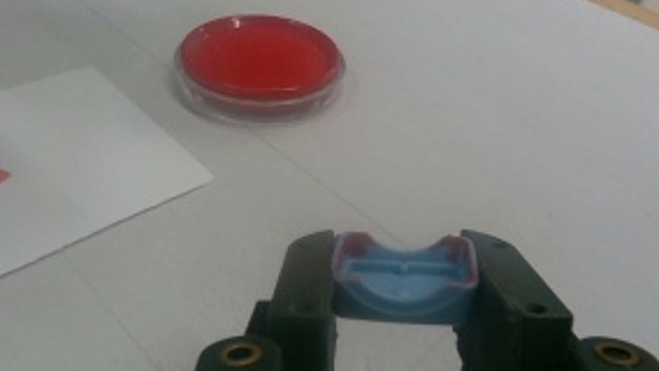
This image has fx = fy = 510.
What's the range from the camera to the red round dish?
A) 12.3 cm
B) 23.7 cm
B
how long is the thing, the small blue cap
A) 2.3 cm
B) 0.5 cm
C) 1.1 cm
D) 4.8 cm
A
